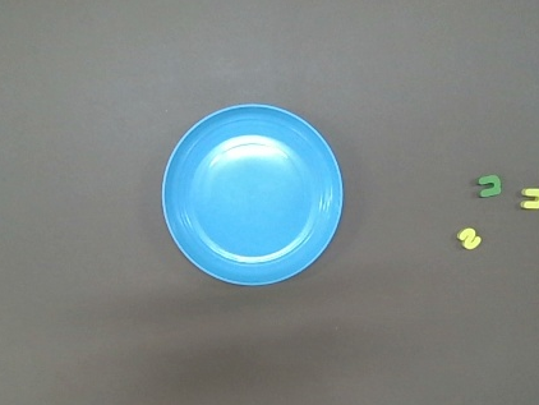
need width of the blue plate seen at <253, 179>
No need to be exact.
The physical width of the blue plate seen at <253, 179> comes out to 197 mm.

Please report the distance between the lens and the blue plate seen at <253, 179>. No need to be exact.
The blue plate seen at <253, 179> has a depth from the camera of 557 mm.

